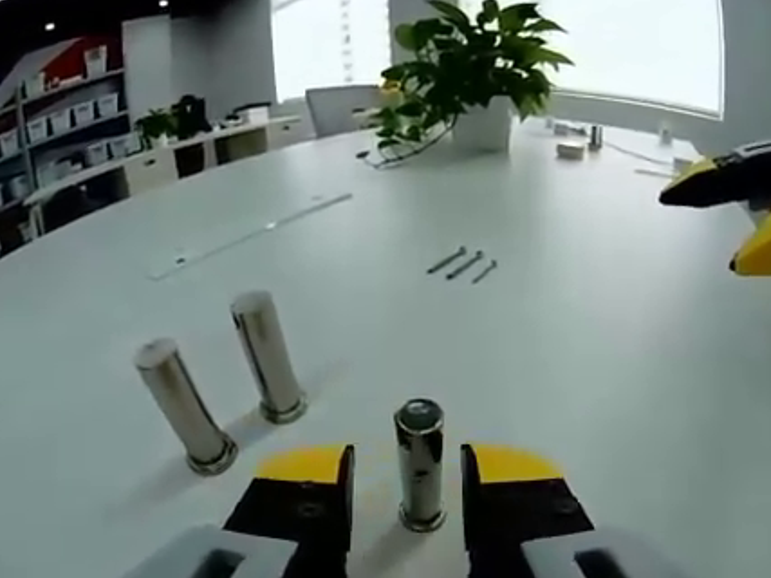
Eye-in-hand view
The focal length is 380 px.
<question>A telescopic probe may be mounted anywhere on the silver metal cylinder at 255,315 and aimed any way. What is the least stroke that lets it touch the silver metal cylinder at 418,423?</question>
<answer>7.8 cm</answer>
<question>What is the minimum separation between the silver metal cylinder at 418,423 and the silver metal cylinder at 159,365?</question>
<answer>8.4 cm</answer>
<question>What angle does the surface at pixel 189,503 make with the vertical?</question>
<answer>90 degrees</answer>
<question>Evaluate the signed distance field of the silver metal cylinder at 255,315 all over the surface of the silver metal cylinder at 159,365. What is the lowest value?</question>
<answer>2.4 cm</answer>
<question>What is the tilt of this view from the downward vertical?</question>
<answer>60 degrees</answer>
